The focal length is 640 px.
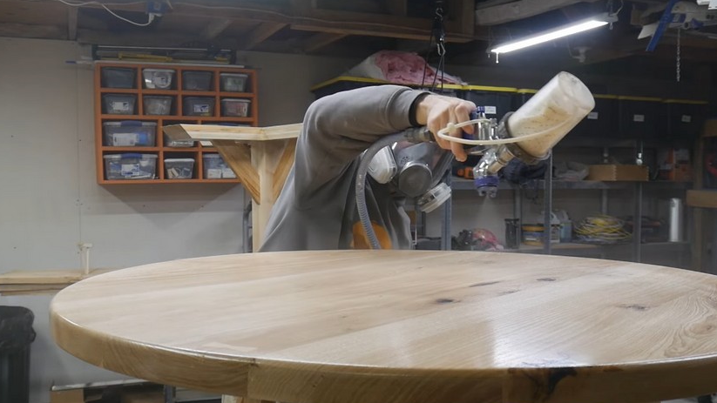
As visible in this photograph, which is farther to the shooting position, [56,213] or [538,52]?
[538,52]

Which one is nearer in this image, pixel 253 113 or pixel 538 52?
pixel 253 113

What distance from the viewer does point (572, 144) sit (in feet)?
17.4

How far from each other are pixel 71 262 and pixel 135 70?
51.0 inches

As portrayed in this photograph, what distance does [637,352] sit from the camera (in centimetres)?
61

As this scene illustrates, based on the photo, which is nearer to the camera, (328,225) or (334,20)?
(328,225)

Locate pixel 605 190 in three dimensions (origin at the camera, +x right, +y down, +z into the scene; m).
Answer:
(2.14, -0.10, 5.58)

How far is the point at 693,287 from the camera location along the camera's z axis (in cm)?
101

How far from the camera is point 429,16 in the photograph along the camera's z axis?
4.23m

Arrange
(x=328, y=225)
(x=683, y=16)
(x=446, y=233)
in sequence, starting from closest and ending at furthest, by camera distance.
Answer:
(x=328, y=225) → (x=683, y=16) → (x=446, y=233)

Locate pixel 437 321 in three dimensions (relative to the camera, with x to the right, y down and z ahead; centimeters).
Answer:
(9, 14, 75)

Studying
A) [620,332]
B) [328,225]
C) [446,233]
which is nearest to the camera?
[620,332]

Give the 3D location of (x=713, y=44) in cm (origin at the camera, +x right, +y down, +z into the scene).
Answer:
(263, -116, 481)

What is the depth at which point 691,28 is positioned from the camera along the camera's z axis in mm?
3690

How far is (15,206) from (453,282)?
371 cm

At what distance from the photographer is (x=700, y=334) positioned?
691 mm

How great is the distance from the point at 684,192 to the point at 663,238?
63cm

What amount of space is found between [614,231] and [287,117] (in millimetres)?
2732

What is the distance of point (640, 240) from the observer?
5.34 m

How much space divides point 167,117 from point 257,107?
59cm

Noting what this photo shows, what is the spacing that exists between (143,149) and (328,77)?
1453 mm

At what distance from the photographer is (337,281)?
1045 mm

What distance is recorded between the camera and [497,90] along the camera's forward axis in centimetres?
445
